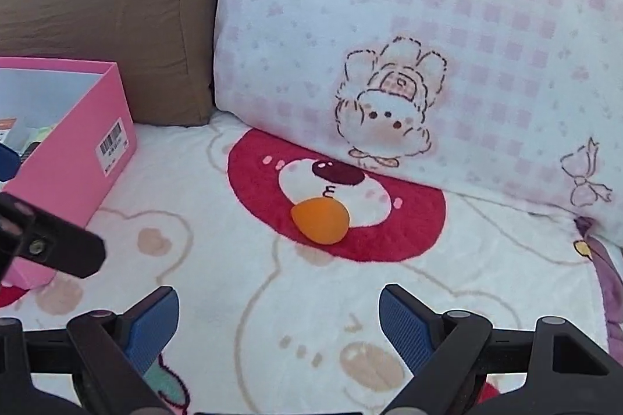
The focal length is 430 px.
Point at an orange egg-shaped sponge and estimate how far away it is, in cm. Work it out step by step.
Location: (321, 219)
Endpoints: (293, 221), (349, 221)
Apparent size = 349 - 293 = 56 px
True size ≈ 4.9 cm
Distance from the camera = focal length · true size / apparent size = 430 · 4.9 / 56 = 37.6 cm
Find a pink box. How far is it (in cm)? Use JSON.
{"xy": [70, 175], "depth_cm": 35.2}
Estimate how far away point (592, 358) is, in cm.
6.6
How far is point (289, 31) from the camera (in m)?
0.39
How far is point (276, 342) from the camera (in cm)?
30.9
